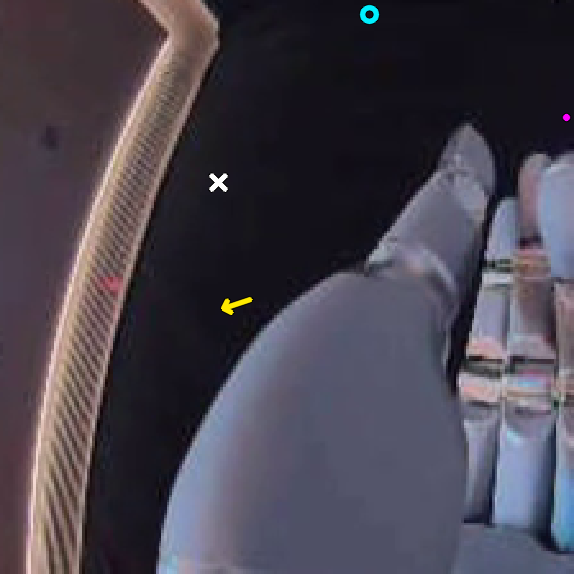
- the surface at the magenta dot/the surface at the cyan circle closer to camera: the surface at the magenta dot
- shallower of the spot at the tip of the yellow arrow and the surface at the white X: the spot at the tip of the yellow arrow
